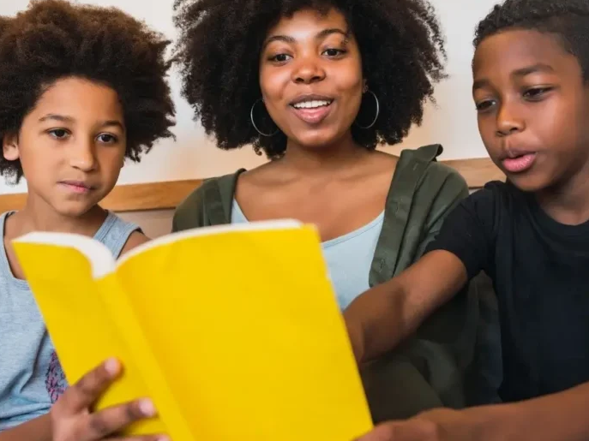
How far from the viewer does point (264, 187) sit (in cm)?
118

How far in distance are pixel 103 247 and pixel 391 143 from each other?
0.84 m

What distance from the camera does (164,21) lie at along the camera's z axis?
1646 millimetres

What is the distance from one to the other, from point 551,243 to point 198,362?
0.54m

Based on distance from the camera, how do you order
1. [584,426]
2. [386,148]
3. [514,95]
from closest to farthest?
[584,426] < [514,95] < [386,148]

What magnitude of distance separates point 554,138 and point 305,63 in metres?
0.38

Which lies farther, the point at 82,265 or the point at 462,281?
the point at 462,281

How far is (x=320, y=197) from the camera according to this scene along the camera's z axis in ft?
3.74

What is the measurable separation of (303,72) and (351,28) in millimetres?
147

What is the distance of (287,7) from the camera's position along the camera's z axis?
1.10 m

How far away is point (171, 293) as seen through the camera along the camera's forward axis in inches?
18.5

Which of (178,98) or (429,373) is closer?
(429,373)

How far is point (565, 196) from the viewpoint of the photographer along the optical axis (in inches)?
34.7

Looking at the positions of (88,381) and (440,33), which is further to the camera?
(440,33)

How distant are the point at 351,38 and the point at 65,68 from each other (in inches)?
16.1

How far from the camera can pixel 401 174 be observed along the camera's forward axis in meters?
1.07

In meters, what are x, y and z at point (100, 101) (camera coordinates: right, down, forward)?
(-0.26, -0.16, 1.04)

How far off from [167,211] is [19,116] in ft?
1.82

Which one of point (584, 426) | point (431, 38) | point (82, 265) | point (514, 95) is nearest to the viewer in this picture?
point (82, 265)

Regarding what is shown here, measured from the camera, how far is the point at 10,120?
3.58ft

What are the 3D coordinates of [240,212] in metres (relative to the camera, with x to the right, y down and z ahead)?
(-0.08, -0.01, 1.15)

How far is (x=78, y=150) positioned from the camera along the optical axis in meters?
0.99

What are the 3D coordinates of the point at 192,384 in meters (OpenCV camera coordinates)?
(-0.07, 0.11, 0.49)
